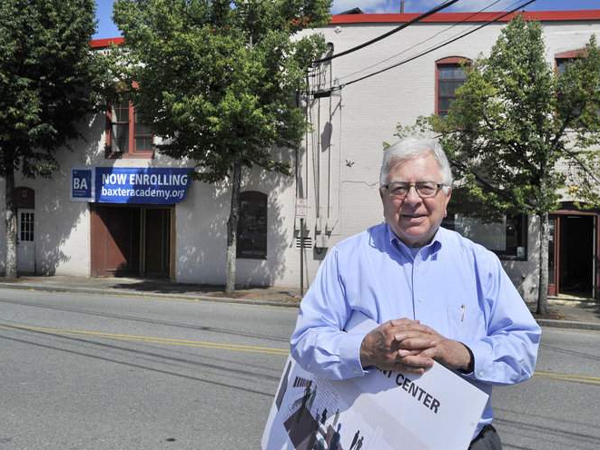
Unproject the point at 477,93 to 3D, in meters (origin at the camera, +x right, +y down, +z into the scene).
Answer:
(3.81, -2.82, 12.85)

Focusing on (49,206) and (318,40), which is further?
(49,206)

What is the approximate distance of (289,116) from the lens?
1513cm

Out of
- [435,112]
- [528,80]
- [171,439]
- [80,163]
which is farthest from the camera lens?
[80,163]

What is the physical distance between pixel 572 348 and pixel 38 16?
51.6ft

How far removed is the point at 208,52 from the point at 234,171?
11.0 ft

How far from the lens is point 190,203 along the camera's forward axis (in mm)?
18894

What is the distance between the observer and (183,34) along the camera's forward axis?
1406cm

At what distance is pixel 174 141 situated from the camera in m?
16.3

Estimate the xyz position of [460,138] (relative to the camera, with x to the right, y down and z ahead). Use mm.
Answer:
(3780, -2039, 14042)

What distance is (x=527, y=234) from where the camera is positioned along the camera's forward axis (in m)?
15.7

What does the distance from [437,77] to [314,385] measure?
15.4 m

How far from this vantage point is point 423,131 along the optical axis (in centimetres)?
1451

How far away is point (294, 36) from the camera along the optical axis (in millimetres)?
17689

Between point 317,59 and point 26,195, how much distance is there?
448 inches

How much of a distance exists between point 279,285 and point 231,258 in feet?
7.33

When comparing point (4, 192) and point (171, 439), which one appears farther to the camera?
point (4, 192)

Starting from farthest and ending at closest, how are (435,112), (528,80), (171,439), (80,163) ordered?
(80,163)
(435,112)
(528,80)
(171,439)

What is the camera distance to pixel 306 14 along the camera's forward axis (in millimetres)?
15484

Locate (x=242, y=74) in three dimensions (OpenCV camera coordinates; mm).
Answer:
(-1307, -3434, 13671)

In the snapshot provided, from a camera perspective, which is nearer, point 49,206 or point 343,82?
point 343,82

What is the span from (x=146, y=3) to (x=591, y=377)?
1302cm

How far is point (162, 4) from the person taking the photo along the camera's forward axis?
14268 millimetres
